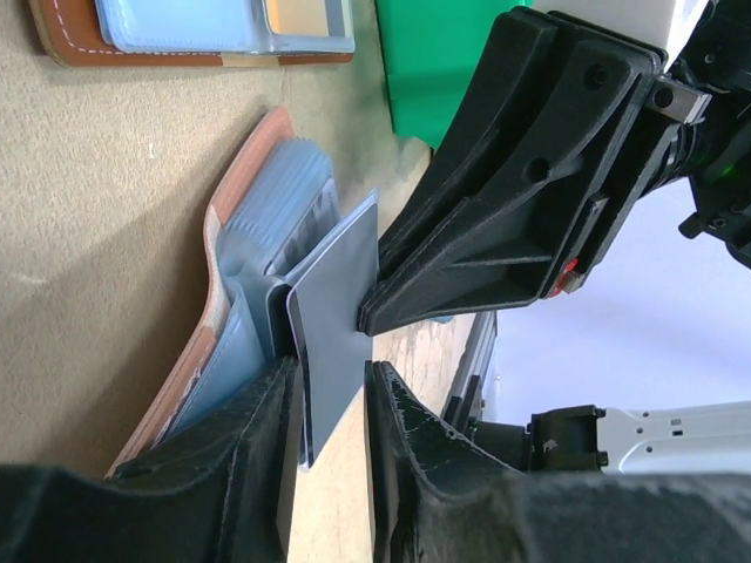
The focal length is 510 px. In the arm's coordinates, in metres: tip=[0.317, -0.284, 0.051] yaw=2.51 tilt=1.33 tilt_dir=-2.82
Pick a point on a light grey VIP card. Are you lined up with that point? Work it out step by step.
Light grey VIP card: at (333, 278)
Spot straight below the gripper: (221, 363)
Error right in the image ≈ 0.001 m
Error up in the image ≈ 0.027 m
Image right, in the arm's axes = (cos(yaw), sin(yaw)) = (cos(2.51), sin(2.51)) = (-0.807, 0.590)
Image up, in the arm's axes = (-sin(yaw), cos(yaw)) = (-0.590, -0.807)
Move = error right * image right + error up * image up = 0.001 * (-0.807, 0.590) + 0.027 * (-0.590, -0.807) = (-0.017, -0.021) m
New position = tip + move = (0.317, -0.284) + (-0.017, -0.021) = (0.300, -0.305) m
Distance to move = sqrt((-0.017)^2 + (-0.021)^2) = 0.027 m
Lined up (within 0.02 m)? 0.027 >= 0.02, so no
